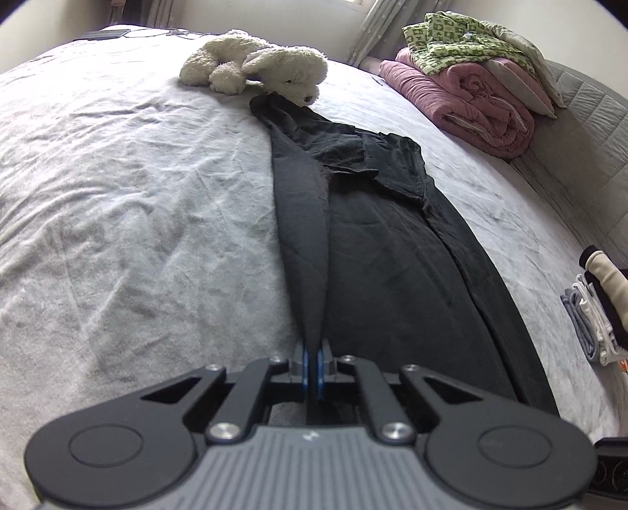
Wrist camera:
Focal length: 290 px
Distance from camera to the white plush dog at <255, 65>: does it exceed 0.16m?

yes

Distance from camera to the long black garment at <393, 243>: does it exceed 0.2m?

yes

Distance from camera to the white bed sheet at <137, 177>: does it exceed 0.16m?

yes

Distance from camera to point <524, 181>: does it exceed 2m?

no

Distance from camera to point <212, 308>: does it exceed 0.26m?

no

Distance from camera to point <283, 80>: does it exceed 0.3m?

yes

